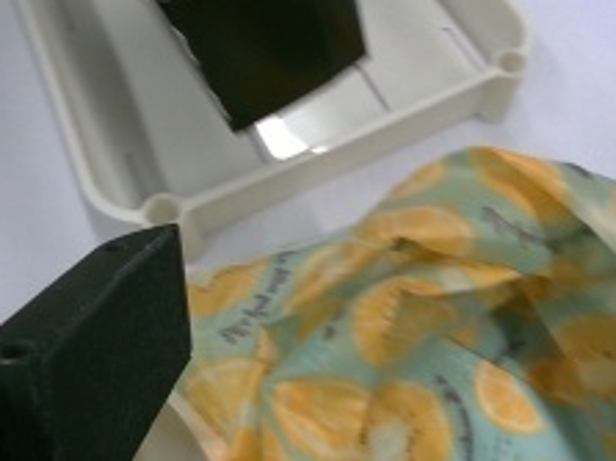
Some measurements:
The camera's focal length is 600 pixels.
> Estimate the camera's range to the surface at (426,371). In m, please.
0.237 m
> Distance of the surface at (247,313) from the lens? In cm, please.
22.2 cm
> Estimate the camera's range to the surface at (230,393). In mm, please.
212 mm
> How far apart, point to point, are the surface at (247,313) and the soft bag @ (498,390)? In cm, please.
10.4 cm
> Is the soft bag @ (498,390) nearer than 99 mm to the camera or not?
No
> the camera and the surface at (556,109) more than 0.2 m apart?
Yes
